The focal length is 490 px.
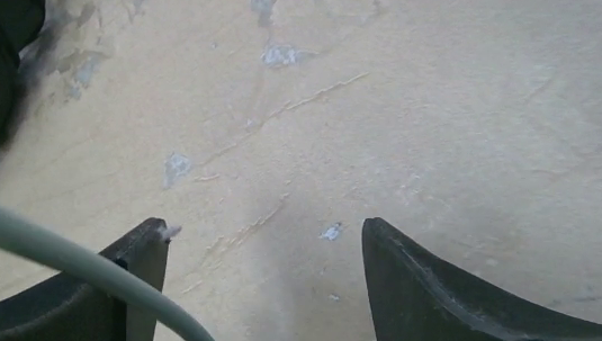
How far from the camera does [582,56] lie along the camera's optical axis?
162mm

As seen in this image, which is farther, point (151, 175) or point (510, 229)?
point (151, 175)

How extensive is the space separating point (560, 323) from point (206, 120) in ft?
0.584

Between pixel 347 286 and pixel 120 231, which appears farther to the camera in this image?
pixel 120 231

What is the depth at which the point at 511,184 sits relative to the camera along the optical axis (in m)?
0.157

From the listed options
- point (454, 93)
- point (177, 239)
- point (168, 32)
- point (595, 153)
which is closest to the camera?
point (595, 153)

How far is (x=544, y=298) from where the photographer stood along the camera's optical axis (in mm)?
141

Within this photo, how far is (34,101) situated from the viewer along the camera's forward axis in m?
0.297

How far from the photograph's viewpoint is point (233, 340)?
0.178 m

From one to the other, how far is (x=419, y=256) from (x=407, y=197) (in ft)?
0.197

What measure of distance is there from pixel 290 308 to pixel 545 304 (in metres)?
0.080

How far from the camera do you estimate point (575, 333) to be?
65 mm

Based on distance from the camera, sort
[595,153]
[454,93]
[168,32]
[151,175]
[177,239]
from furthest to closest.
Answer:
[168,32], [151,175], [177,239], [454,93], [595,153]

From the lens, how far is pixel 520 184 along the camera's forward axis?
0.511 ft

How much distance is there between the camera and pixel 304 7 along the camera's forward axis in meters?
0.224

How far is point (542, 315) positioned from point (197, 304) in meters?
0.140

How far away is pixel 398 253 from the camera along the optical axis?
112mm

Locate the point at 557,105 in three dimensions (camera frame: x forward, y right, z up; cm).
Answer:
(16.0, 8.1, 2.1)

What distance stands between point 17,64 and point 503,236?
11.47 inches

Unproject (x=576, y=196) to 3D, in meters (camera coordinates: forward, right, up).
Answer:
(0.148, 0.081, -0.008)

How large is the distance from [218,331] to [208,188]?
61mm

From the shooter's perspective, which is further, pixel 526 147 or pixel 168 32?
pixel 168 32

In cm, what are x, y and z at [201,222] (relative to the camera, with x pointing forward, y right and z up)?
(20.4, -4.2, -2.2)
